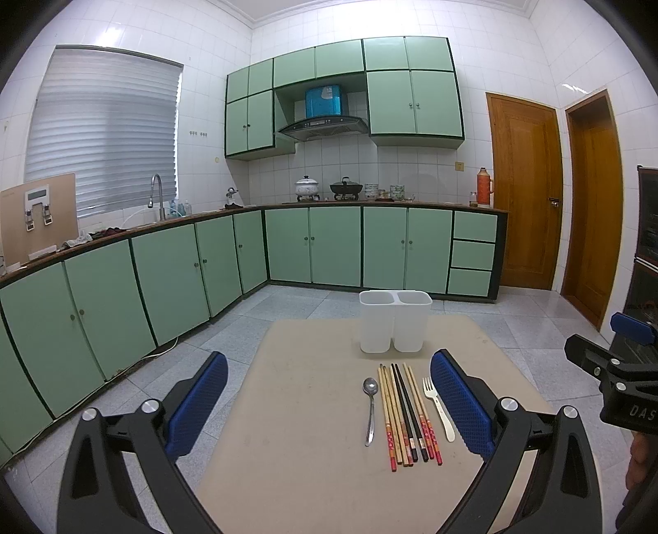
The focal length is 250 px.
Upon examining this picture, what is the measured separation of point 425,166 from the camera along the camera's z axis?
2131 mm

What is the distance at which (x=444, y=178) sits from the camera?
6.888 feet

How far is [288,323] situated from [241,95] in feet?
8.460

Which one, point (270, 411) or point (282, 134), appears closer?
point (270, 411)

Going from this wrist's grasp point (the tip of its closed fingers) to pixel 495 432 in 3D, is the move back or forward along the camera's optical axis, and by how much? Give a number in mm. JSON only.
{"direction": "back", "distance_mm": 73}

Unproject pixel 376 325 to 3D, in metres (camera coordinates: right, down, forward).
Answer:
(0.098, 0.094, 0.506)

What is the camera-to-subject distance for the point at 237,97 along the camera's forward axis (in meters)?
2.038

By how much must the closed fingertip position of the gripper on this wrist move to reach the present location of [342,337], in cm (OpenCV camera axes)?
(3.4, 10.6, 46.7)

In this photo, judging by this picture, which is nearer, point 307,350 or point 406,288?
point 307,350

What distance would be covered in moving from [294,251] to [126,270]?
1479 millimetres

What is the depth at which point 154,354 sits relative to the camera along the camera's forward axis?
126.2cm

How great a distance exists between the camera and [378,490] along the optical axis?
229 mm

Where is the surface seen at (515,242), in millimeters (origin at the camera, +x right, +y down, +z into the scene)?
(1888, -371, 2031)

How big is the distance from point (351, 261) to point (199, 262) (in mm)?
1217

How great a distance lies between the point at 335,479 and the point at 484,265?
1976 mm

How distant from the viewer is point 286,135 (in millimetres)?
2190

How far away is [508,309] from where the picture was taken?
1711mm

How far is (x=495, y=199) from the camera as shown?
1.976 meters

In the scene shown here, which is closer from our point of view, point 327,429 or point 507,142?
point 327,429

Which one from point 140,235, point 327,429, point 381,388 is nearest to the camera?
point 327,429

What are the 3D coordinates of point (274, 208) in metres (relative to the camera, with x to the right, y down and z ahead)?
(-0.497, -0.647, 2.212)

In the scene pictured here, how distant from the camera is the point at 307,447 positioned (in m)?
0.306

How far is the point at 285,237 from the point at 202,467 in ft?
6.396

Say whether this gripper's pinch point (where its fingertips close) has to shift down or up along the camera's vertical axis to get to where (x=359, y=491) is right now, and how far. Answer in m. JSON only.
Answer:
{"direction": "down", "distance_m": 0.231}

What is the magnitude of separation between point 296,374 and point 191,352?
120.4 centimetres

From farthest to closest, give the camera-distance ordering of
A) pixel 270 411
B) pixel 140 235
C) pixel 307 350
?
1. pixel 140 235
2. pixel 307 350
3. pixel 270 411

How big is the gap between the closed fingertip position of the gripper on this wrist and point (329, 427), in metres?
0.288
